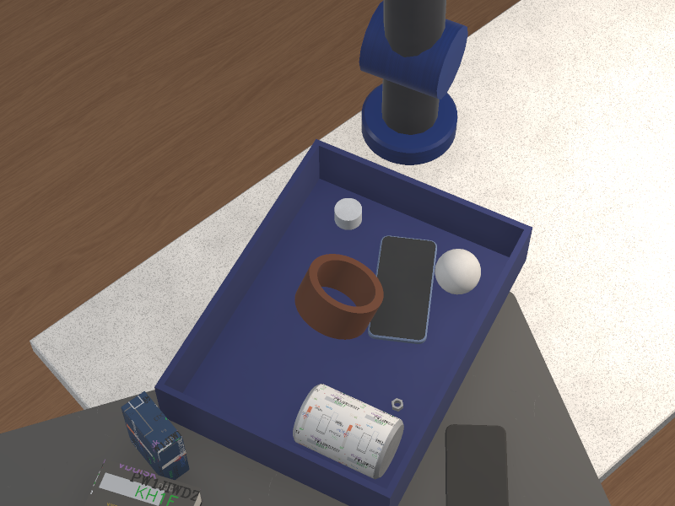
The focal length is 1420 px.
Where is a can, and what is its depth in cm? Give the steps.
Position in the image: (348, 431)
Endpoints: (301, 408), (395, 452)
Apparent size = sqrt((395 - 301)^2 + (452 - 408)^2) = 104 px
True size: about 11.9 cm
Distance = focal length * true size / apparent size = 1420 * 11.9 / 104 = 162.5 cm
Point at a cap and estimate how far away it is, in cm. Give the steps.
Position in the image: (348, 213)
Endpoints: (348, 198), (348, 229)
Apparent size = 229 - 198 = 31 px
True size: about 4.1 cm
Distance = focal length * true size / apparent size = 1420 * 4.1 / 31 = 187.8 cm
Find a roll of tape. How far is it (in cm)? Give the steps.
Position in the image: (344, 282)
Endpoints: (304, 276), (372, 317)
Apparent size = sqrt((372 - 304)^2 + (317 - 276)^2) = 79 px
True size: about 9.5 cm
Distance = focal length * true size / apparent size = 1420 * 9.5 / 79 = 170.8 cm
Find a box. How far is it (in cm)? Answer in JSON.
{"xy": [155, 437], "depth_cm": 157.3}
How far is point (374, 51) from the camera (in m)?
1.751
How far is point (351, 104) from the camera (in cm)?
315.2
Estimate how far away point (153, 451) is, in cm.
158.0
